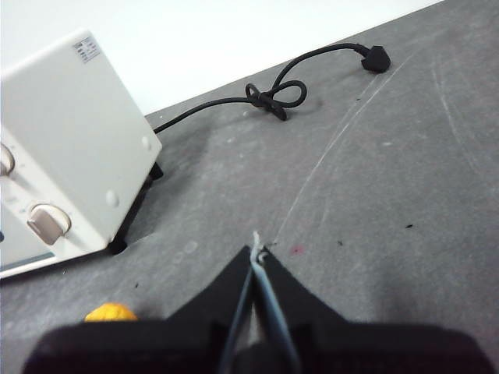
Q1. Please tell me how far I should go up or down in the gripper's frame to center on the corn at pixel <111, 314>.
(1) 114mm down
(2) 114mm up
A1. 1

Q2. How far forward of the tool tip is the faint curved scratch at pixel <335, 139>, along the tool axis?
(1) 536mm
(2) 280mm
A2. 2

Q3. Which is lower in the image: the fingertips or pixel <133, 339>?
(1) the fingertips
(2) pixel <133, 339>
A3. 2

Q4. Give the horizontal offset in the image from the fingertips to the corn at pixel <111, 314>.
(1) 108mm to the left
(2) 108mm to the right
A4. 1

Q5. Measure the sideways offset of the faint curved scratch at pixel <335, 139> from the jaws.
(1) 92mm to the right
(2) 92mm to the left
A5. 1

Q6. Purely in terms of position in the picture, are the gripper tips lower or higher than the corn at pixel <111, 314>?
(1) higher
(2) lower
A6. 1

